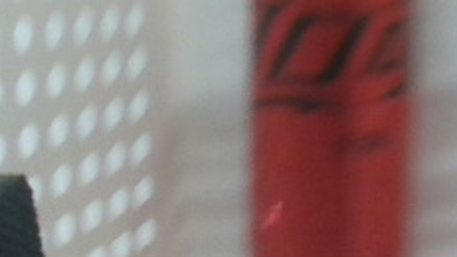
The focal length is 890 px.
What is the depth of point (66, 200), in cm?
26.6
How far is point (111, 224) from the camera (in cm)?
29.0
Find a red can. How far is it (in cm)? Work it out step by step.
Position in the image: (333, 103)
Endpoints: (254, 139), (409, 140)
Span in pixels = sqrt((409 - 254)^2 + (140 - 139)^2) = 155 px
True span: about 4.5 cm
Depth = focal length * true span / span in pixels = 890 * 4.5 / 155 = 25.8 cm
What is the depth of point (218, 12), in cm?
33.3
